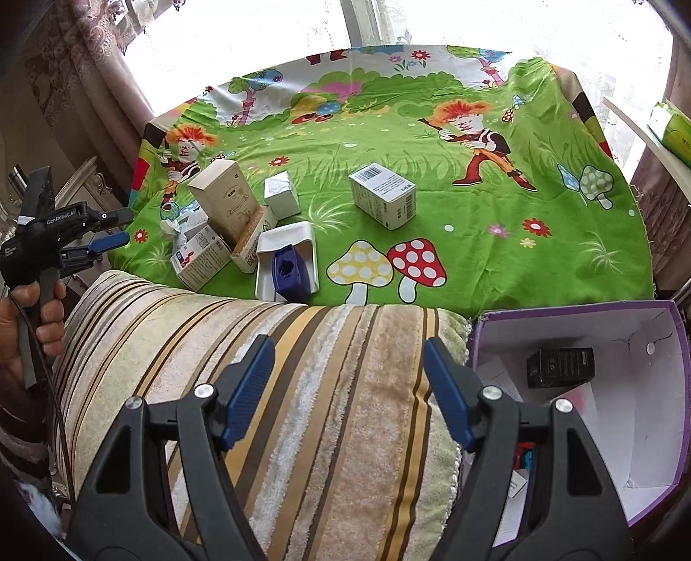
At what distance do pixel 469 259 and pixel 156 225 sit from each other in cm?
48.8

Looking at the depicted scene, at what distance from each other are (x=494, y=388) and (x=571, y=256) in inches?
9.36

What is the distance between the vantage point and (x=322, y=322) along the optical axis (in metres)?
0.176

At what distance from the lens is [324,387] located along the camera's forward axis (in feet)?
0.430

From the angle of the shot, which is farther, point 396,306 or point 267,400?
point 396,306

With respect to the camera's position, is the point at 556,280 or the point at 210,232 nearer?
the point at 556,280

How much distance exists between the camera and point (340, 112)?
0.501 m

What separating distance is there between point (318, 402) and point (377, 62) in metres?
0.666

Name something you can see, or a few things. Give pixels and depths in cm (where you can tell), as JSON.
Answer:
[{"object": "green cartoon cloth", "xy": [475, 225], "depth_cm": 26.0}, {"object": "black carton", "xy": [560, 367], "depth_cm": 20.7}, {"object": "white tray", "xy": [286, 234], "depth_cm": 27.2}, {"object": "green packet", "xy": [674, 130]}, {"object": "striped cushion", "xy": [281, 389], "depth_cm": 12.9}, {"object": "white barcode box", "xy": [383, 201], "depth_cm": 25.3}]

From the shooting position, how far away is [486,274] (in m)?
0.223

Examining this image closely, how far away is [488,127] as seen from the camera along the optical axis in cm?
36.7

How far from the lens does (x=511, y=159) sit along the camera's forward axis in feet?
1.047

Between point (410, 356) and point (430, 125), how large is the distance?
411 mm

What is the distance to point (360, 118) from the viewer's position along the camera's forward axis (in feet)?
1.551

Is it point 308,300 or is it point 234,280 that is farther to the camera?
point 234,280

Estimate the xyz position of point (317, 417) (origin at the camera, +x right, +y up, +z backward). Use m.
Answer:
(-0.016, -0.075, -0.118)

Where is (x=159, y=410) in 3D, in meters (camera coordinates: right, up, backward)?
(-0.062, -0.046, -0.060)

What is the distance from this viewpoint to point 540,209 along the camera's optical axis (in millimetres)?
254
